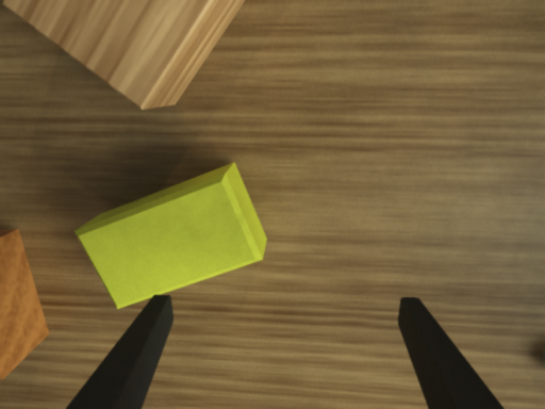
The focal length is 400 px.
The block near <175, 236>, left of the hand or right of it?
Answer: left
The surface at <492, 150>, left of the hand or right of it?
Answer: right
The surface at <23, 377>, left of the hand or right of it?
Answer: left
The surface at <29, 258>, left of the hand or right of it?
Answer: left
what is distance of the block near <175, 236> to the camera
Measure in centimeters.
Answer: 10.9 centimetres
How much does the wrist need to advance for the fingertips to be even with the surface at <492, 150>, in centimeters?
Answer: 4.1 centimetres
